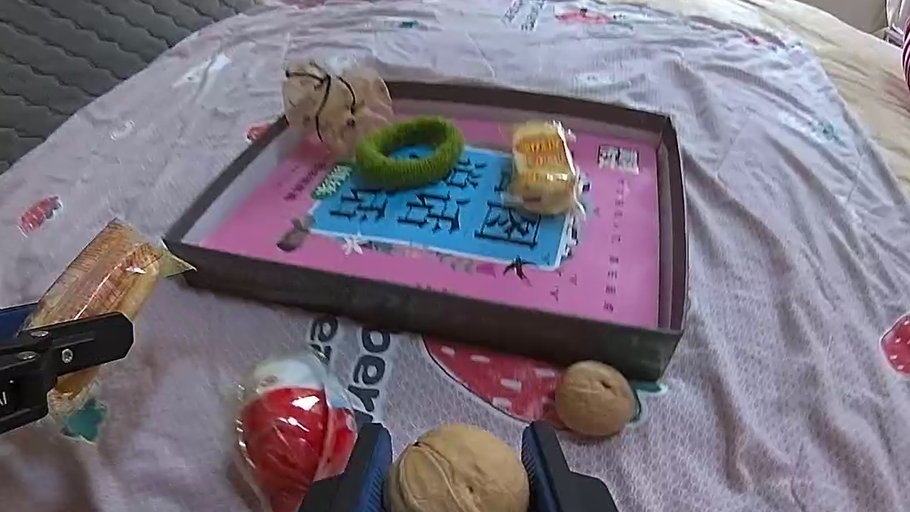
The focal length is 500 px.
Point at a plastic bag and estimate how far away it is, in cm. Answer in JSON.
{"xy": [294, 440], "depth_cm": 16.1}
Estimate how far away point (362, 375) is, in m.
0.238
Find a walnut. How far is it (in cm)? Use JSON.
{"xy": [457, 496], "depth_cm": 9.8}
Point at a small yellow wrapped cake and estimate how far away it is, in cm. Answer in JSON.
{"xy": [546, 164], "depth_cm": 30.4}
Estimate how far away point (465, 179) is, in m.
0.338
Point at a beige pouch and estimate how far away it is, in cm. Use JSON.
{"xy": [335, 103], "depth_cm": 34.4}
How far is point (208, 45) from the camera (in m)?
0.599
